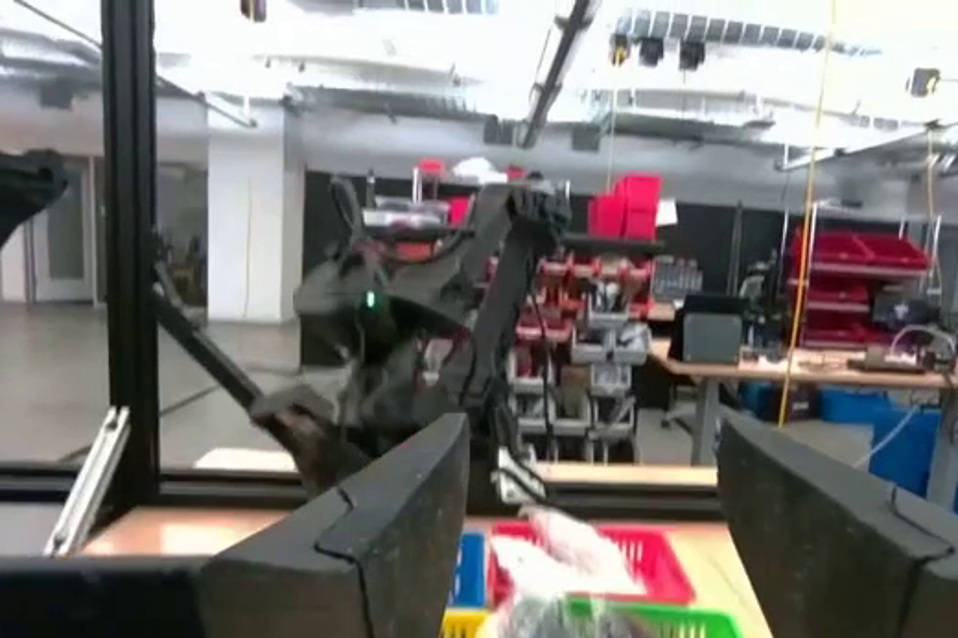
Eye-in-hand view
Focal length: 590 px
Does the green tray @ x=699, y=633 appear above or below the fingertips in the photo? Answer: Below.
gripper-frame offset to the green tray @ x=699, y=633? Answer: 104 mm to the right; 277 mm down; 211 mm forward.
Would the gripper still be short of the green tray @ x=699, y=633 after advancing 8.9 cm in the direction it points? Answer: Yes.
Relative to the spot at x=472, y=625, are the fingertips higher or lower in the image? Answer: Higher.
